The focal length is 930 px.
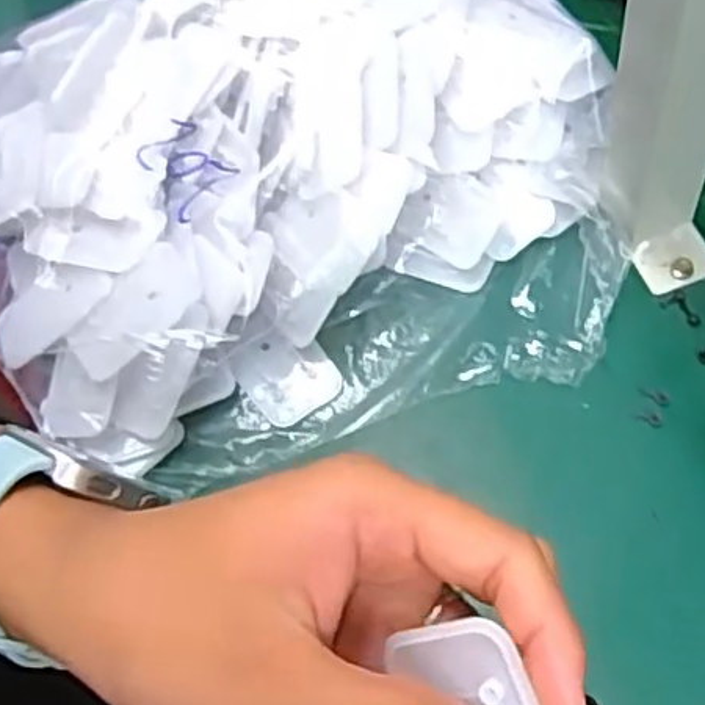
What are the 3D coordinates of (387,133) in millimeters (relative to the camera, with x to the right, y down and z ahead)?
(20, -109, 475)

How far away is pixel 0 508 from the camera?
265mm

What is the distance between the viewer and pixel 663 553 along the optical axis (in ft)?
1.354

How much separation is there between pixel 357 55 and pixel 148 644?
348mm

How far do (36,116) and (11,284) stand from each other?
91 mm

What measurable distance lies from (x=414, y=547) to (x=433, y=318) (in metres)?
0.269

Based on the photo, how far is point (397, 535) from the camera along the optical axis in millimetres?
224

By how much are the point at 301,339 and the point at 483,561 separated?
27.0 centimetres

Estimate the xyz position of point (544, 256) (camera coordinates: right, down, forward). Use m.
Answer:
(0.103, -0.050, 0.485)

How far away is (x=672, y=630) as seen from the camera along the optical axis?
1.319 ft

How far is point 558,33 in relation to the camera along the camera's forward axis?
1.582 feet

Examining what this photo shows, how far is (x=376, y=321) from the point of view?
49.2 cm

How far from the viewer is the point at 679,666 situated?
39.6 centimetres

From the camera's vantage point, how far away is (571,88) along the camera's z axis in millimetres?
480

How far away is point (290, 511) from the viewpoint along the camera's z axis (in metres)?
0.230

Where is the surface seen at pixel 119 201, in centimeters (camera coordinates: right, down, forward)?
(-11.3, -7.4, 48.0)

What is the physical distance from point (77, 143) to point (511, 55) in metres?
0.229
